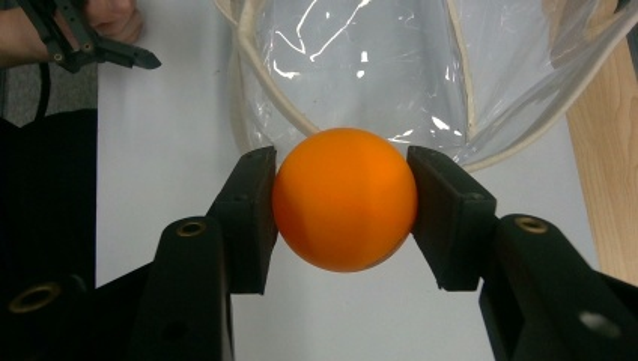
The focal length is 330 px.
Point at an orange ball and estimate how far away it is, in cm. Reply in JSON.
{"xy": [343, 190], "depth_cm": 8.8}
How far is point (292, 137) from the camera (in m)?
0.347
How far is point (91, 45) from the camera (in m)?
0.251
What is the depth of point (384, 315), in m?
0.316
